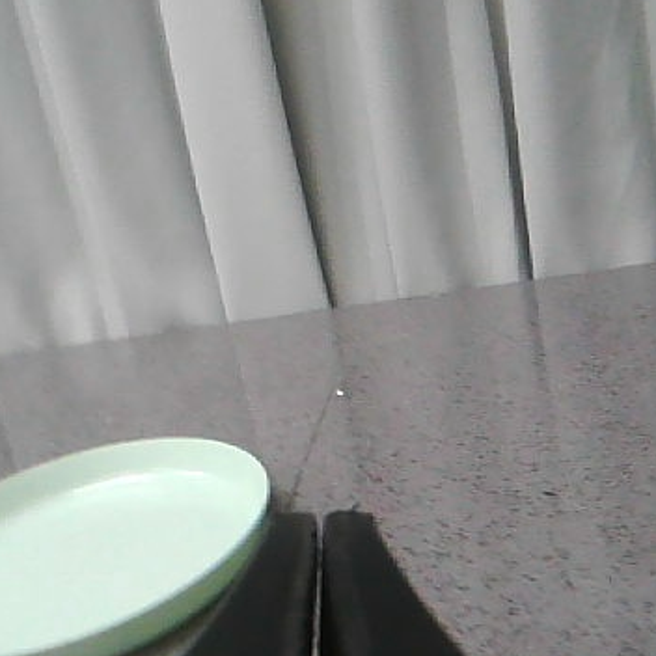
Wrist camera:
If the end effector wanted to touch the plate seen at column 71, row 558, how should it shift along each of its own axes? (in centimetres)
It's 11.7 cm to the left, 18.5 cm down and 27.9 cm forward.
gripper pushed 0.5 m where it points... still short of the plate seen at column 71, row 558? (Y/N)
N
